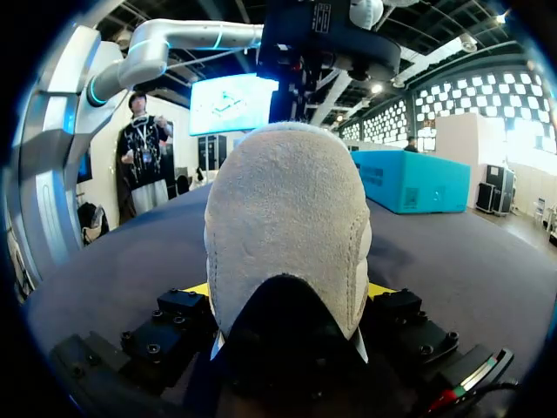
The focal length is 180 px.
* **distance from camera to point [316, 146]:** 2.7in
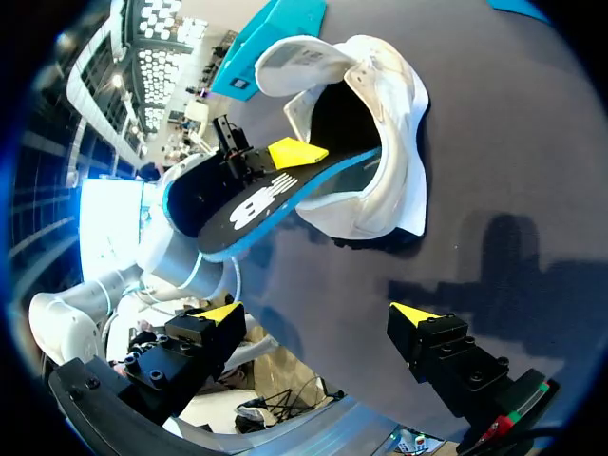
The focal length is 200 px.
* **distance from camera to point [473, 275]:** 5.6in
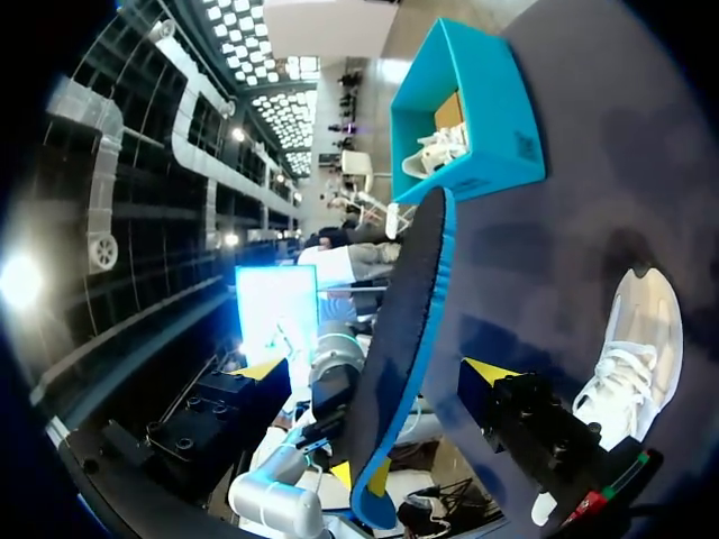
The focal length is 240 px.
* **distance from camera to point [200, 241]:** 194.8in
